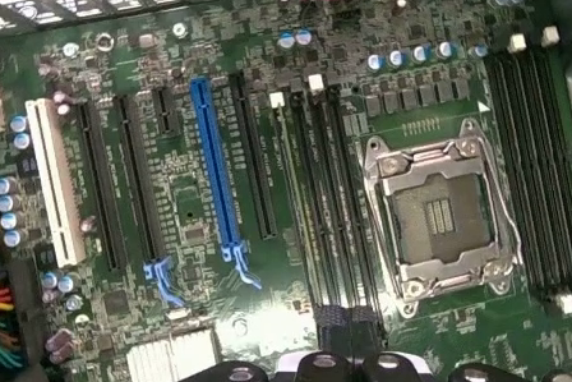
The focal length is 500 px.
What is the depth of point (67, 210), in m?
0.26
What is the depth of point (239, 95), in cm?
26.9
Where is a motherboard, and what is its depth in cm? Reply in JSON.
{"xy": [229, 170], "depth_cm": 27.7}
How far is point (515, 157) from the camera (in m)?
0.29
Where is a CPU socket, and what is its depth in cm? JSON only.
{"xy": [444, 234], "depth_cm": 28.4}
